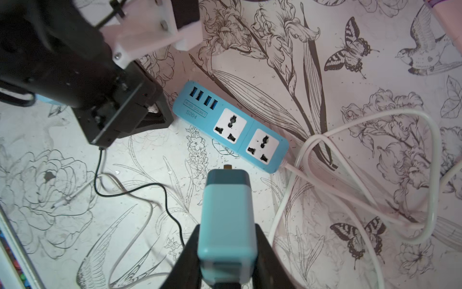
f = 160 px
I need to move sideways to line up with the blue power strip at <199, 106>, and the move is 3.7 cm to the left.
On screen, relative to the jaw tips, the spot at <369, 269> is lower.
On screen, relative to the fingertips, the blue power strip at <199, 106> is higher.
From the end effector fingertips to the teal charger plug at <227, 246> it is 3.0 cm.
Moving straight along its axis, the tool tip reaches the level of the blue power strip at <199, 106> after 14.6 cm.
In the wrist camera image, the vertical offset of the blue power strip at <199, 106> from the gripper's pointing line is 3.1 cm up.
